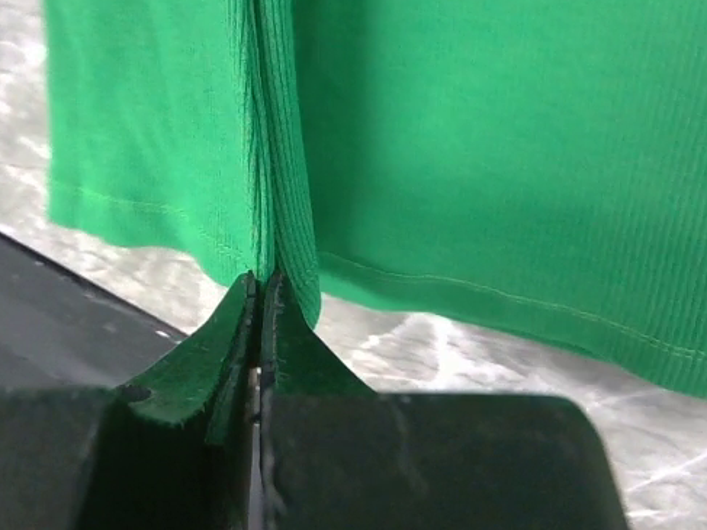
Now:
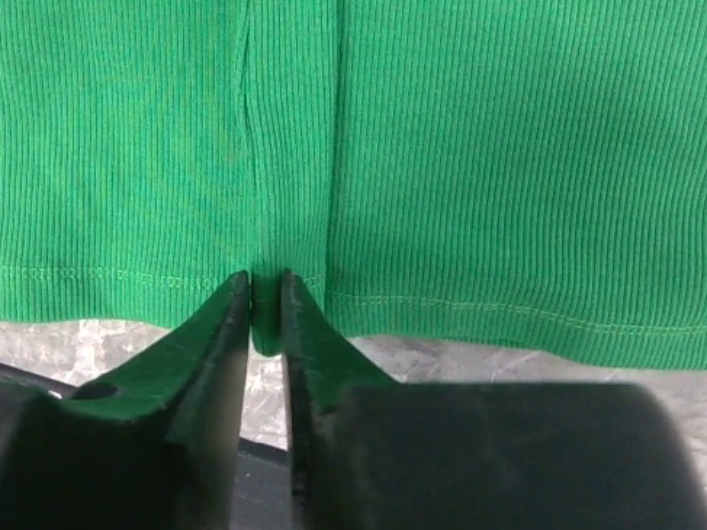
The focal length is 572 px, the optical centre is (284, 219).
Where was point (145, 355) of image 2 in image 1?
on the gripper
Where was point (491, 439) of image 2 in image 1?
on the gripper
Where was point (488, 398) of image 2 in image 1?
on the gripper
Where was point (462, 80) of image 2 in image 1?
[554, 86]
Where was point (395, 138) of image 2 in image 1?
[478, 146]
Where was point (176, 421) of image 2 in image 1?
on the gripper
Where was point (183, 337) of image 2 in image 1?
on the gripper
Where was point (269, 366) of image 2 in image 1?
[357, 354]
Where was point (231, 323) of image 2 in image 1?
on the gripper
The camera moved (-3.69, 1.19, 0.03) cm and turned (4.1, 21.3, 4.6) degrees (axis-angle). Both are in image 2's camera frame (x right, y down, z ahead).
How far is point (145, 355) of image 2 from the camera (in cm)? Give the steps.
In image 1: it moves with the camera, so can't triangulate
Depth by eye: about 9.3 cm
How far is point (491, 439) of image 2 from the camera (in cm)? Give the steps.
In image 1: it moves with the camera, so can't triangulate
Depth by eye: about 3.2 cm
